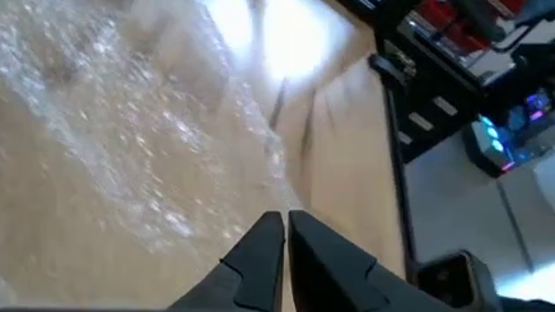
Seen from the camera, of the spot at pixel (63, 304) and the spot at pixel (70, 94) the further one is the spot at pixel (70, 94).
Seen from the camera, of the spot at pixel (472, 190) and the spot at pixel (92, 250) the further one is the spot at pixel (472, 190).
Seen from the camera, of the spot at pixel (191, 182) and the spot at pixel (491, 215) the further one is the spot at pixel (491, 215).
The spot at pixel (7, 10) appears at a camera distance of 9.1 in.
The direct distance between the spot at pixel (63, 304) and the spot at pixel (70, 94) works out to 4.7 in.
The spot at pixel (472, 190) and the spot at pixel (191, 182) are 103.8 in apart.
